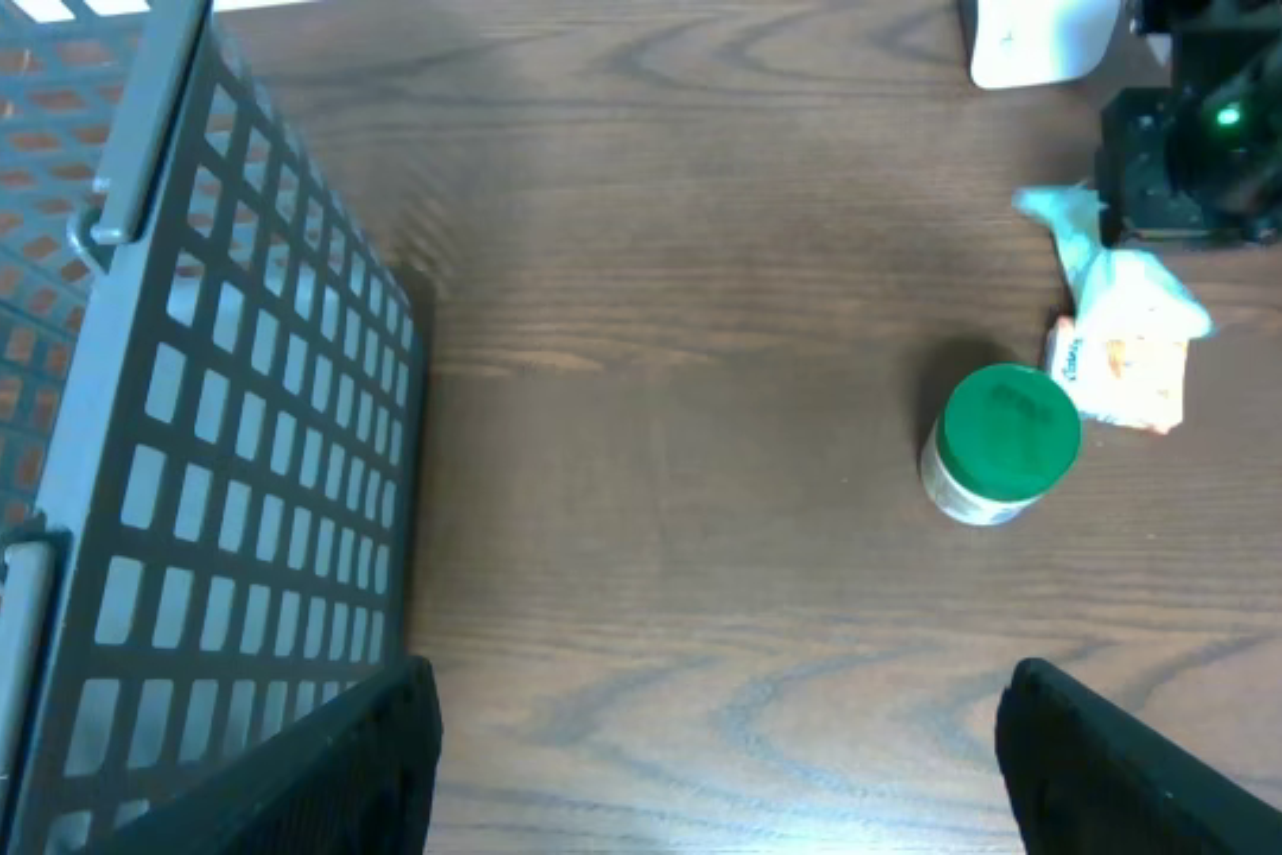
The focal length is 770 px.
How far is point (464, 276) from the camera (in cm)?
52.8
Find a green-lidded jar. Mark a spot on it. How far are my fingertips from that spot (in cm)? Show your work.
Where the fingertips would meet: at (705, 701), depth ≈ 9.5 cm
Green-lidded jar: at (1005, 438), depth ≈ 36.8 cm
Forward = object depth - fingertip depth = 36.8 - 9.5 = 27.3 cm
Right of the fingertips ≈ 14.1 cm
Down from the fingertips ≈ -2.9 cm
Distance = √(forward² + right² + down²) = √(27.3² + 14.1² + (-2.9)²) = 30.9 cm
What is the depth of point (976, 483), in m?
0.370
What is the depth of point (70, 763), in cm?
20.1
